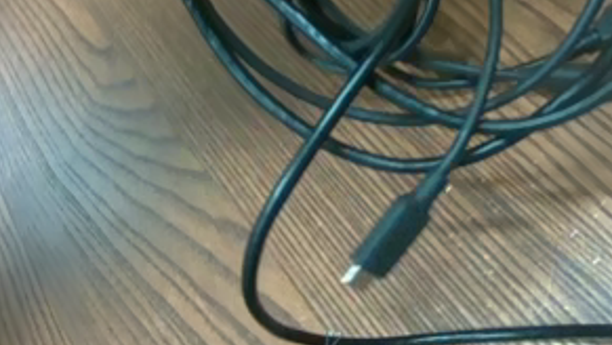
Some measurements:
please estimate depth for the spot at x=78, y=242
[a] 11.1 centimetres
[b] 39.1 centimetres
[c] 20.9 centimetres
b
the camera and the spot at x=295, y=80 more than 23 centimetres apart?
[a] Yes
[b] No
a
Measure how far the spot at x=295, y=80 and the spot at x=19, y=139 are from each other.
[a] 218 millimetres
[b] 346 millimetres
a
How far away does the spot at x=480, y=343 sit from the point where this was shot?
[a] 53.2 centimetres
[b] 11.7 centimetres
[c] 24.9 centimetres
c
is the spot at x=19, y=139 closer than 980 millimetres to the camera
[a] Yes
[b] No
a
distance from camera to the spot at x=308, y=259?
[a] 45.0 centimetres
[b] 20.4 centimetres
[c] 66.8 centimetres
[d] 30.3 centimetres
d
